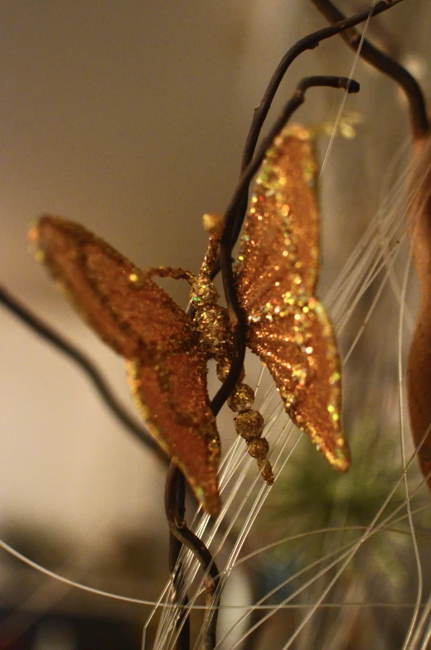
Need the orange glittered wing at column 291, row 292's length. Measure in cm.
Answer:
7.9
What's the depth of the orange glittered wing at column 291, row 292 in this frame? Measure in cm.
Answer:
16.4
